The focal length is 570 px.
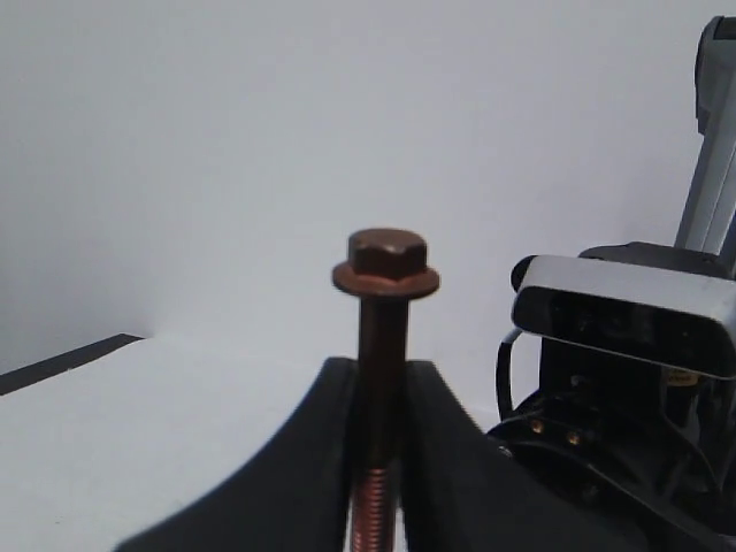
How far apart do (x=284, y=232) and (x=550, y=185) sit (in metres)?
0.349

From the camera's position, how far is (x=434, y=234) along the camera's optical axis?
71.6cm

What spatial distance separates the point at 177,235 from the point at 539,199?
1.644 ft

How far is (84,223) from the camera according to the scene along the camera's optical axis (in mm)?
855

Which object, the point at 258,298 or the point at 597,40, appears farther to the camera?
the point at 258,298

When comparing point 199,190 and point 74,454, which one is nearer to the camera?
point 74,454

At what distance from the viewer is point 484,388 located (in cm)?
73.5

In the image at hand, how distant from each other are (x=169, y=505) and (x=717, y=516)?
1.356 ft

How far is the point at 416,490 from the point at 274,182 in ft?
2.287

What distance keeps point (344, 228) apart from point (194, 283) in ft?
0.810

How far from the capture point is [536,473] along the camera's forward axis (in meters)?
0.193

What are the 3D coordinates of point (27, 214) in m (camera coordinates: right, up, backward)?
(-0.522, 0.057, -0.877)

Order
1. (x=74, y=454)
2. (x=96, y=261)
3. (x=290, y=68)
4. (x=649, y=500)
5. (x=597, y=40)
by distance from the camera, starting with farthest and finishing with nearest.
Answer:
(x=96, y=261) > (x=290, y=68) > (x=597, y=40) > (x=74, y=454) > (x=649, y=500)

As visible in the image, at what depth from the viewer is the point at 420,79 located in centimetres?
67.9

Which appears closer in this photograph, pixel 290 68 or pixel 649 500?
pixel 649 500

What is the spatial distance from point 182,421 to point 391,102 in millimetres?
439

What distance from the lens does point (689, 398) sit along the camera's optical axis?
0.753 ft

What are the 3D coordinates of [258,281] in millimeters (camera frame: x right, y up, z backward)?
(-156, -42, -801)

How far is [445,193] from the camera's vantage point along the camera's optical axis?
702 mm

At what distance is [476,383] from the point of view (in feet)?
2.420

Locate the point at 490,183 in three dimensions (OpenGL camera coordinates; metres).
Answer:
(0.146, 0.082, -0.684)

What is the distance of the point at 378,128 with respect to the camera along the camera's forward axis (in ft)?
2.320

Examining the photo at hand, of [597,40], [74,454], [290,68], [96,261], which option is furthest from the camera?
[96,261]
